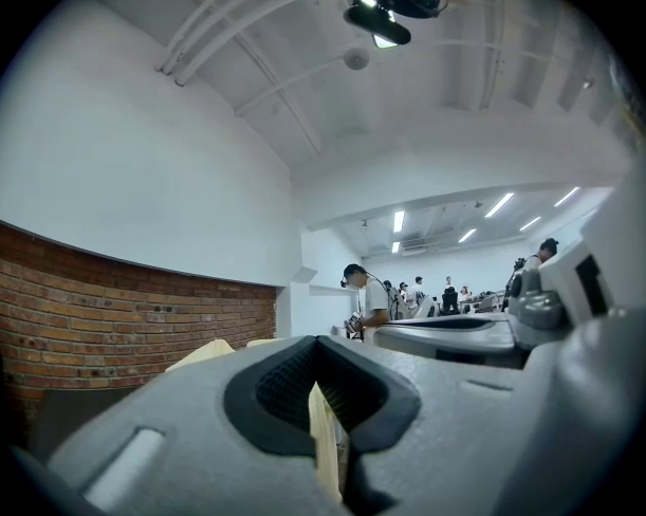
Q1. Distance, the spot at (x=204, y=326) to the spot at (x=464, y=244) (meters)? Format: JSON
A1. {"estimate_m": 6.90}

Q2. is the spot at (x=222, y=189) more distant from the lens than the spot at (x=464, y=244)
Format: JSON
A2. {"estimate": false}

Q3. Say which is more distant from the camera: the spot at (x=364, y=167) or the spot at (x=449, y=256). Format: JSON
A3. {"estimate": "spot at (x=449, y=256)"}

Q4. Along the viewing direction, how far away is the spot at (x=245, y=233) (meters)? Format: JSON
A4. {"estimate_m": 1.25}

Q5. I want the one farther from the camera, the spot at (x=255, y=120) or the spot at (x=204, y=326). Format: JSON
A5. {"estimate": "spot at (x=255, y=120)"}

